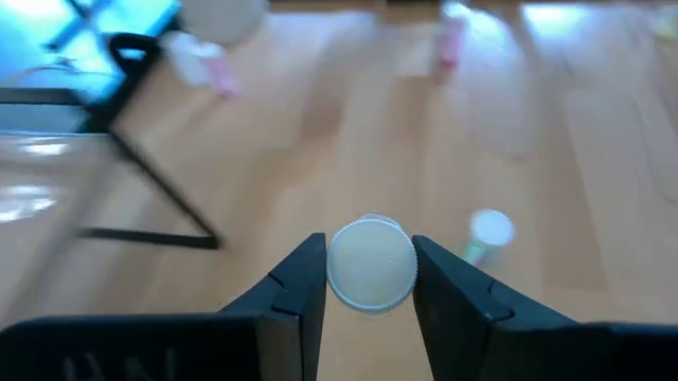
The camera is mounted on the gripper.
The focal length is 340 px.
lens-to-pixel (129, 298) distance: 30.1 cm.
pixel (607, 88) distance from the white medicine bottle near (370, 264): 41.7 cm.
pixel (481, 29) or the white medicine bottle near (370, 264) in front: The white medicine bottle near (370, 264).
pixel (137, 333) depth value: 3.4 cm.
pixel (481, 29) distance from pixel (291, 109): 27.8 cm.
